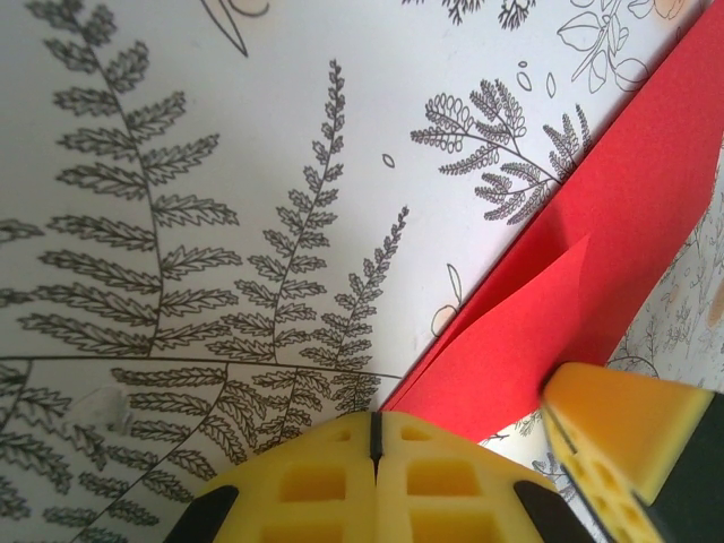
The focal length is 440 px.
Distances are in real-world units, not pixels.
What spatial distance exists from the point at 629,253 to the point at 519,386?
60 millimetres

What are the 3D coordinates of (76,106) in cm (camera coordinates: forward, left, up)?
(4.8, 3.2, 1.8)

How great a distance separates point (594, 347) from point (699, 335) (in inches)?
6.13

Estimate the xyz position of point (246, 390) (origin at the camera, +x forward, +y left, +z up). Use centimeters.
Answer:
(7.2, 2.0, -2.0)

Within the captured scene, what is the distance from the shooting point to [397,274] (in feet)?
0.282

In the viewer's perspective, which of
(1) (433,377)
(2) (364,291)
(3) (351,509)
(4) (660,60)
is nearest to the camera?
(3) (351,509)

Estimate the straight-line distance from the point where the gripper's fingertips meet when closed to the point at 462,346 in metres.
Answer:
0.029

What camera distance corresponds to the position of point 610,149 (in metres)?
0.122

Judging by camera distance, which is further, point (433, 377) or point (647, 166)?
point (647, 166)

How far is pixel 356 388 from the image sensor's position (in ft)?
0.291

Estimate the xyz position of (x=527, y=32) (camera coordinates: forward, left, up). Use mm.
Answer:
(88, -33, 49)

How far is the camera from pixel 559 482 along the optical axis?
18.0 centimetres

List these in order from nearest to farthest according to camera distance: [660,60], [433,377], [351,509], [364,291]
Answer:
[351,509] < [364,291] < [433,377] < [660,60]

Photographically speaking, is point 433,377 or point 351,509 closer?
point 351,509

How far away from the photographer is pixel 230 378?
0.070 meters

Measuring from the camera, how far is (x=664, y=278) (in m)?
0.187

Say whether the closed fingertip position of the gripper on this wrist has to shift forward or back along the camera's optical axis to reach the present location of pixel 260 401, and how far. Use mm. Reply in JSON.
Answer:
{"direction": "back", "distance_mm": 19}

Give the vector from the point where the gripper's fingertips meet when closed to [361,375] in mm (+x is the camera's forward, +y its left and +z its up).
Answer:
(-5, 3, 14)

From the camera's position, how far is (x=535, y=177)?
0.105 m

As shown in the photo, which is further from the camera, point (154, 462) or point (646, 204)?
point (646, 204)

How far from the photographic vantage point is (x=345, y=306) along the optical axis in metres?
0.080

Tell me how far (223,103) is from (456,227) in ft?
0.175

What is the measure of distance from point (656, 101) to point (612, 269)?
0.170 ft

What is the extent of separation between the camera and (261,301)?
0.069 metres

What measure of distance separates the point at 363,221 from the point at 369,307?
17 millimetres

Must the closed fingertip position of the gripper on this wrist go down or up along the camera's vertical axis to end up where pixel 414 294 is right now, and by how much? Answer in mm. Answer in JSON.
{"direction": "up", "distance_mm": 30}

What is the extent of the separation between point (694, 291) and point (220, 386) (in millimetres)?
244
